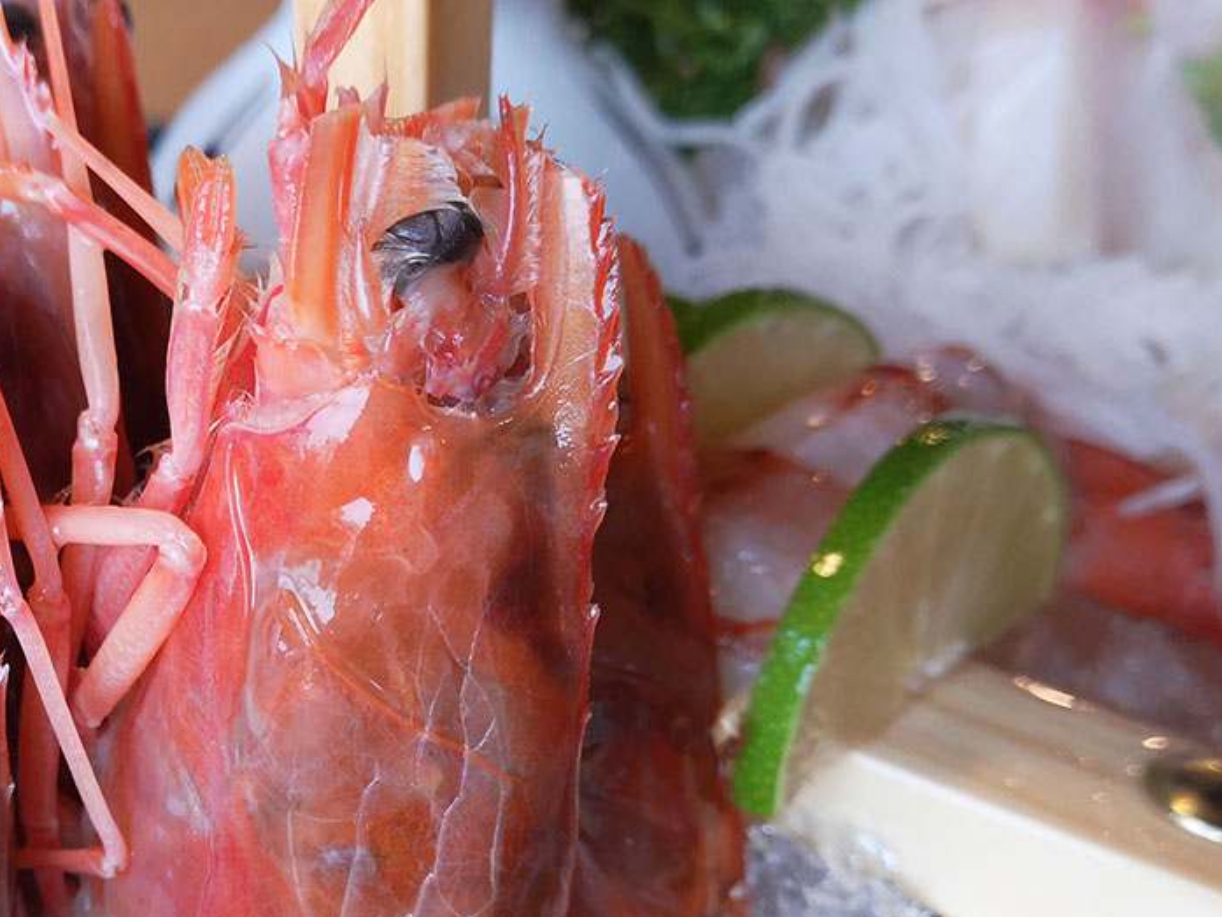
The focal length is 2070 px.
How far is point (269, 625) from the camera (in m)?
0.153
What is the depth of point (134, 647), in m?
0.157
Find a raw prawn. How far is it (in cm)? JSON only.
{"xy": [360, 646], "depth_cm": 15.2}
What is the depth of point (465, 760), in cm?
15.5
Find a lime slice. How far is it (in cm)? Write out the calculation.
Pixel: (900, 591)
Opposite edges: (738, 802), (1035, 433)
Apparent span = sqrt((1035 - 738)^2 + (802 - 433)^2) = 474 px
Physical span: about 4.3 cm
Distance = focal length * physical span / apparent span = 2070 * 4.3 / 474 = 18.8 cm
